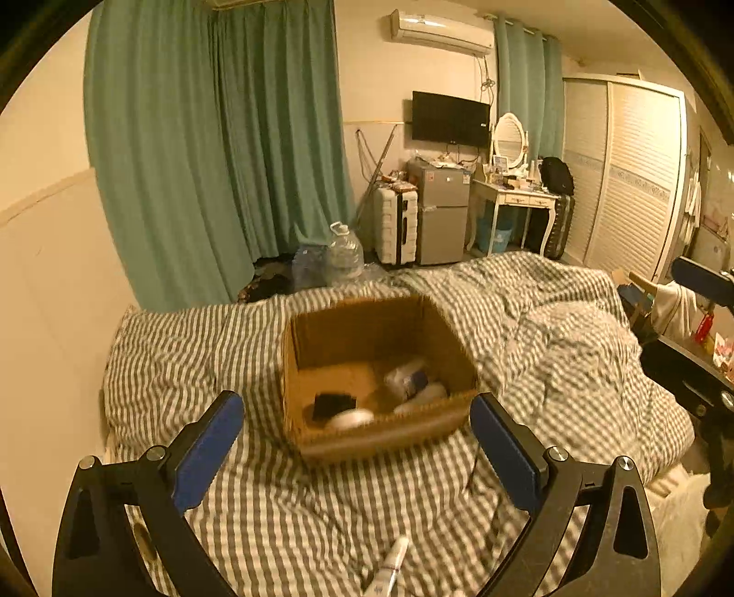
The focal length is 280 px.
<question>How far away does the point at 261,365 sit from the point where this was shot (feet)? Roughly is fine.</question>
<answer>2 ft</answer>
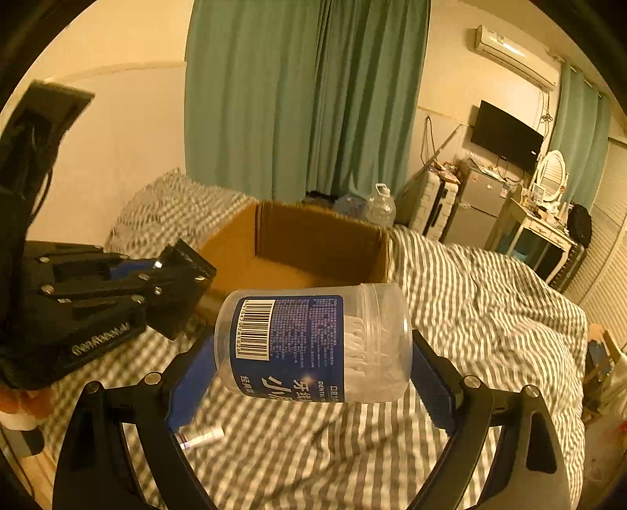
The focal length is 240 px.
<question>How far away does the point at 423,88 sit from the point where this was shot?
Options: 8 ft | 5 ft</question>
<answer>5 ft</answer>
